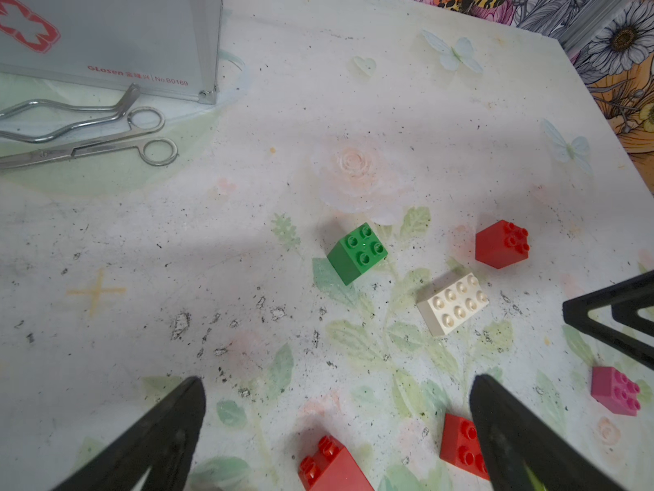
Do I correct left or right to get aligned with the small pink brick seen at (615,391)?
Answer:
right
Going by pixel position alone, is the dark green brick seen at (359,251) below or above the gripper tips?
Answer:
above
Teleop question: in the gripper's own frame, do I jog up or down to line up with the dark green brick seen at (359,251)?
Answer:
down
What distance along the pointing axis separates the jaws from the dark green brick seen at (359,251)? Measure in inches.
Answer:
about 5.2 inches
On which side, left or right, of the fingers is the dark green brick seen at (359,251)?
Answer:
right
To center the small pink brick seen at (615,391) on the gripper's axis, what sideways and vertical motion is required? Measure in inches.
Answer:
right 10.8 inches; down 6.5 inches
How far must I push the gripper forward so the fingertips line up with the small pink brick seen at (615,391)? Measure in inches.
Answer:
about 4.6 inches
